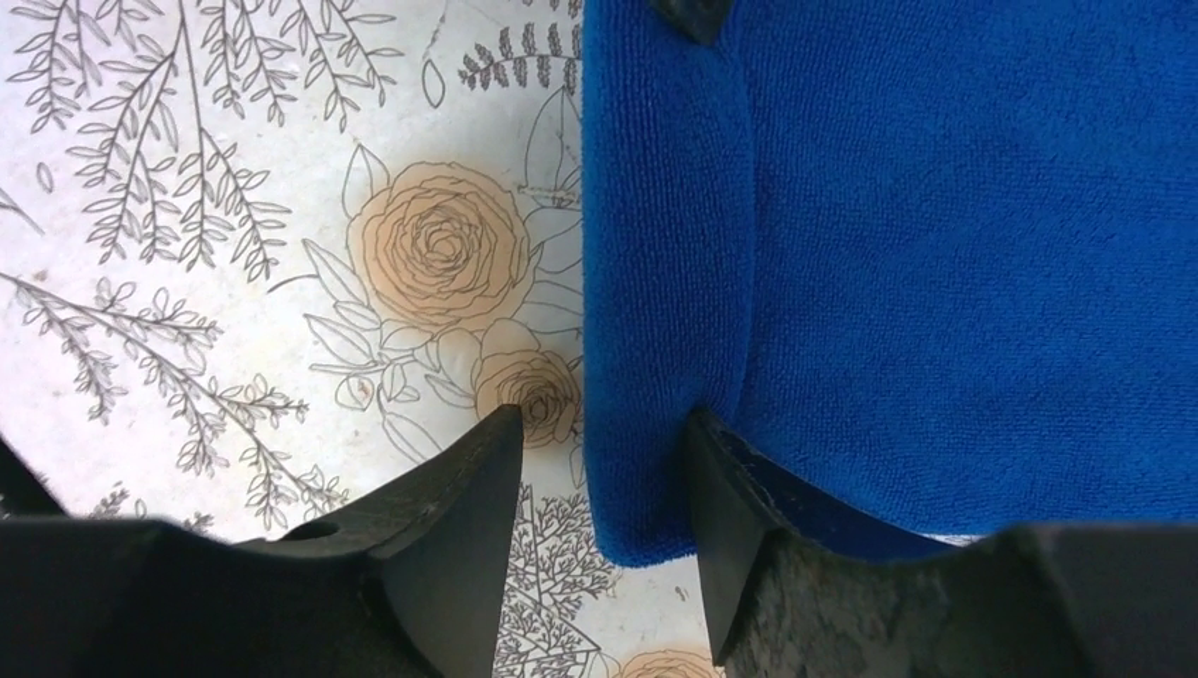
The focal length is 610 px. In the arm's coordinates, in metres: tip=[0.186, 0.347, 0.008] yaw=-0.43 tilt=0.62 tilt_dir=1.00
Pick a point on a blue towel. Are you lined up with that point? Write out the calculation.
Blue towel: pixel (892, 177)
Going straight down, the gripper lands at: (601, 417)
Gap right in the picture ≈ 0.065 m
Gap up in the picture ≈ 0.056 m
Picture right, in the arm's axes = (cos(yaw), sin(yaw)) = (cos(-0.43), sin(-0.43)) = (0.909, -0.417)
Picture up, in the arm's axes = (-sin(yaw), cos(yaw)) = (0.417, 0.909)
Move = gap right * picture right + gap up * picture up = 0.065 * (0.909, -0.417) + 0.056 * (0.417, 0.909) = (0.082, 0.024) m
Goal = tip + move = (0.186, 0.347) + (0.082, 0.024) = (0.268, 0.371) m
Distance to move = sqrt(0.082^2 + 0.024^2) = 0.085 m
Lined up (within 0.02 m)? 0.085 >= 0.02, so no
